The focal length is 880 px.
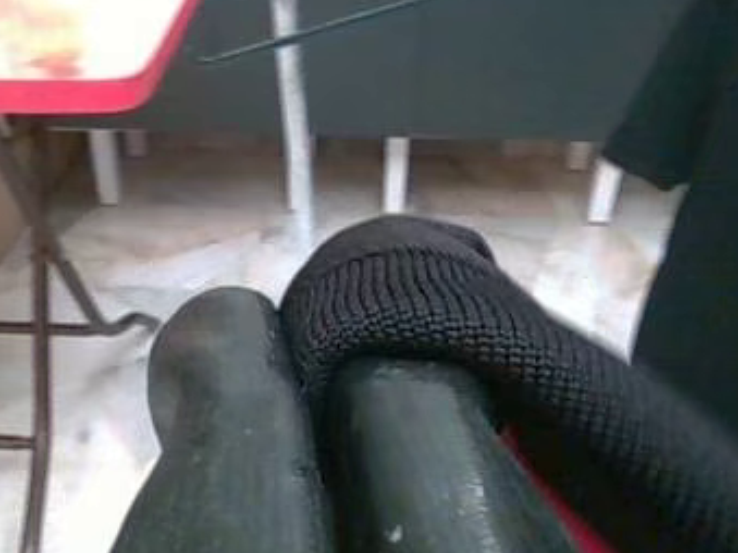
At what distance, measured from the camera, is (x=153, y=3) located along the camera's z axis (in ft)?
1.81

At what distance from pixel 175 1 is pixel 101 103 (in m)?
0.14

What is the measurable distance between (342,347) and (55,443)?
48.08 inches

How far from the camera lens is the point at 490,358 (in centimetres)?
7.8

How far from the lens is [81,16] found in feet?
1.73

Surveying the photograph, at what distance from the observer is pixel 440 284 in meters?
0.08

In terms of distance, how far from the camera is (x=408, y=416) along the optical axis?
7.2 cm

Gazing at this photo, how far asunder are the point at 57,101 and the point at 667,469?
0.43m

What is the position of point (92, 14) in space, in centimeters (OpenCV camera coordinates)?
(-17.3, -16.5, 53.1)

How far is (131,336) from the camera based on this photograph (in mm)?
1419

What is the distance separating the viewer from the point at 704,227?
3.071ft

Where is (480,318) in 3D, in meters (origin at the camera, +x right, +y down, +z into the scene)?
(0.010, 0.004, 0.080)

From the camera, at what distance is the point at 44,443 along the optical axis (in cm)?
97.6

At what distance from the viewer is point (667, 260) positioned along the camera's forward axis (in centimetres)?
100.5

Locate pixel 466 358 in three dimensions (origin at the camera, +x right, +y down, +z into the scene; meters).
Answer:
(0.008, 0.007, 0.079)
